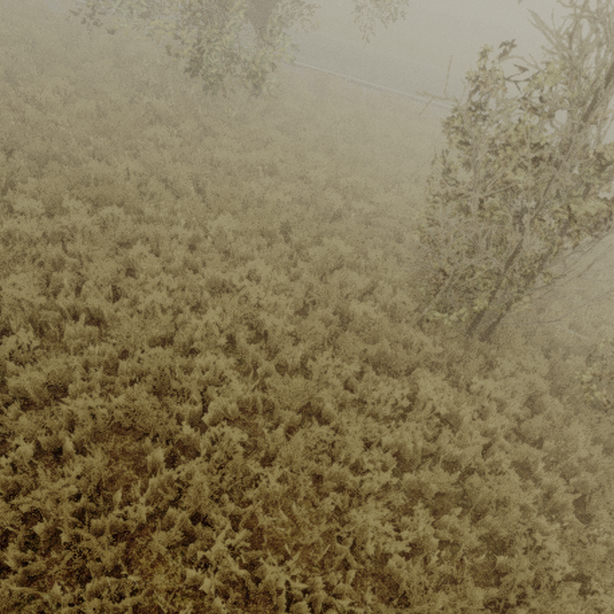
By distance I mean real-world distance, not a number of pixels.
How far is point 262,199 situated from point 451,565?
788 cm

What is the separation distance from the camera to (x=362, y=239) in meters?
9.98

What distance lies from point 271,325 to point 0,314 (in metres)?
3.94

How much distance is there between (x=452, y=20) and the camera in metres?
34.8

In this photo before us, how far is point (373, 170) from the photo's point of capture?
42.8 ft

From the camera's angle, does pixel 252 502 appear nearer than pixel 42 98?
Yes

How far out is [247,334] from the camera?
22.1ft

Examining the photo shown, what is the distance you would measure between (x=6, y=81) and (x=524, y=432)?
15252 millimetres

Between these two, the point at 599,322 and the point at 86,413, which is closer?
the point at 86,413

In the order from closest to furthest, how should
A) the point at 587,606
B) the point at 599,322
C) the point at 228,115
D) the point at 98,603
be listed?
the point at 98,603 < the point at 587,606 < the point at 599,322 < the point at 228,115

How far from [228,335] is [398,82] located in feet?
60.0

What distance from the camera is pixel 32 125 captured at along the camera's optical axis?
10.3m

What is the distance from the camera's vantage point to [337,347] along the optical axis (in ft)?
23.1

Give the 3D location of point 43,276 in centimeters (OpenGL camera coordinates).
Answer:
(-411, 43, -679)

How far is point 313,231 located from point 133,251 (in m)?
3.61

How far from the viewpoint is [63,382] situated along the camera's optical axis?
5602 mm

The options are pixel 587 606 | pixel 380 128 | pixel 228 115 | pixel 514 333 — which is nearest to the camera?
pixel 587 606

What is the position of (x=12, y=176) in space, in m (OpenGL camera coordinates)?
(-5.56, 2.41, -8.44)

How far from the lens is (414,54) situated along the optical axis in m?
27.8

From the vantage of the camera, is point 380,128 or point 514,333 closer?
point 514,333

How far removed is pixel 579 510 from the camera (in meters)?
5.76

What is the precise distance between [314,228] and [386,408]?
4.50 m

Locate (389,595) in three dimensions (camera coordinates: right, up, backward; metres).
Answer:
(0.91, -3.19, -4.40)
